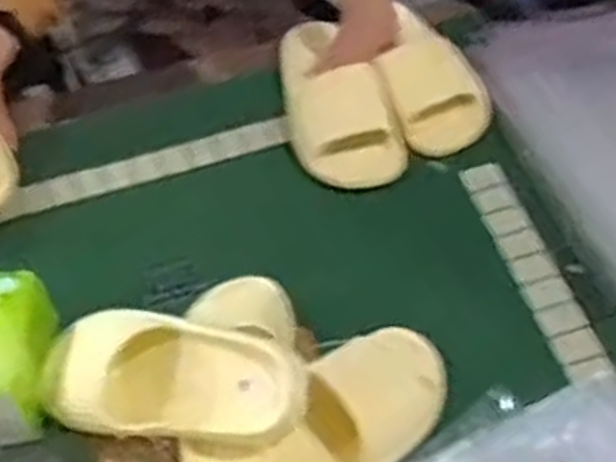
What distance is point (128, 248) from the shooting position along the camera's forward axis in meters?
1.029

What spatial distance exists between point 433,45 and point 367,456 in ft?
1.449

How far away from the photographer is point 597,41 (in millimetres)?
1053

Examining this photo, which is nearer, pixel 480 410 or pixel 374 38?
pixel 480 410

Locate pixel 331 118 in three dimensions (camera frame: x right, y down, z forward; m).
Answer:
(0.024, -0.114, 1.001)

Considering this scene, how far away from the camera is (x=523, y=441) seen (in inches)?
30.27

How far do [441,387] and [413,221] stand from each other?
170 millimetres

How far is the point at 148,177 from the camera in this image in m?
1.023

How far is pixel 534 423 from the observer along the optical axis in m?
0.776

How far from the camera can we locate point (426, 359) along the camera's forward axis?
2.706 ft

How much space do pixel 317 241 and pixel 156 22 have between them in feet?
1.710

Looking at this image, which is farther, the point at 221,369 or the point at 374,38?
the point at 374,38

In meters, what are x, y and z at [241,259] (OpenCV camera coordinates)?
(-0.067, 0.029, 1.006)

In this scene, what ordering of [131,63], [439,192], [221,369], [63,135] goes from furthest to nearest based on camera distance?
[131,63] > [63,135] > [439,192] > [221,369]

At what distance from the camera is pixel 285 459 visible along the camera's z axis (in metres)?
0.769

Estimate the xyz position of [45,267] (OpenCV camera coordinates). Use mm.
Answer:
(-271, 38, 1025)

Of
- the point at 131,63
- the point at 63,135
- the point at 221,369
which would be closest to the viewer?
the point at 221,369

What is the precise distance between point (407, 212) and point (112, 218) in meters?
0.313

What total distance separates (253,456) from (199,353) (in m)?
0.091

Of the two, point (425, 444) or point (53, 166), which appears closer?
point (425, 444)

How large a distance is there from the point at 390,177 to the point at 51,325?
33.8cm

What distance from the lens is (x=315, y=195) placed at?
3.184 feet

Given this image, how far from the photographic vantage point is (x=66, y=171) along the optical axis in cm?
102.1
